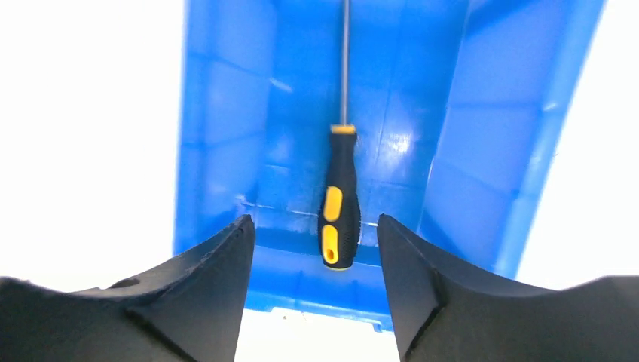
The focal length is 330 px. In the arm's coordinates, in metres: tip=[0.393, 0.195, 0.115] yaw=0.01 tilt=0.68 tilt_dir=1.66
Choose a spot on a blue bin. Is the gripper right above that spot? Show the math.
Blue bin: at (466, 65)
Going straight down, the gripper lands at: (326, 185)
Gap right in the picture: about 0.091 m
Gap up in the picture: about 0.080 m
Picture right, in the arm's axes = (cos(yaw), sin(yaw)) = (cos(0.01), sin(0.01)) = (1.000, 0.010)
Picture up, in the arm's axes = (-sin(yaw), cos(yaw)) = (-0.010, 1.000)
Move = gap right * picture right + gap up * picture up = 0.091 * (1.000, 0.010) + 0.080 * (-0.010, 1.000) = (0.090, 0.081) m
Goal = tip + move = (0.393, 0.195) + (0.090, 0.081) = (0.483, 0.276) m
Length of the move = sqrt(0.090^2 + 0.081^2) = 0.121 m
Lined up (within 0.02 m)? 0.121 >= 0.02, so no
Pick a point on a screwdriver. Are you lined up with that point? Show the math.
Screwdriver: at (338, 220)
Going straight down, the gripper lands at: (326, 185)
Gap right in the picture: about 0.010 m
Gap up in the picture: about -0.023 m
Picture right, in the arm's axes = (cos(yaw), sin(yaw)) = (cos(0.01), sin(0.01)) = (1.000, 0.010)
Picture up, in the arm's axes = (-sin(yaw), cos(yaw)) = (-0.010, 1.000)
Move = gap right * picture right + gap up * picture up = 0.010 * (1.000, 0.010) + (-0.023) * (-0.010, 1.000) = (0.010, -0.023) m
Goal = tip + move = (0.393, 0.195) + (0.010, -0.023) = (0.403, 0.172) m
Length of the move = sqrt(0.010^2 + (-0.023)^2) = 0.025 m
Lined up (within 0.02 m)? 0.025 >= 0.02, so no
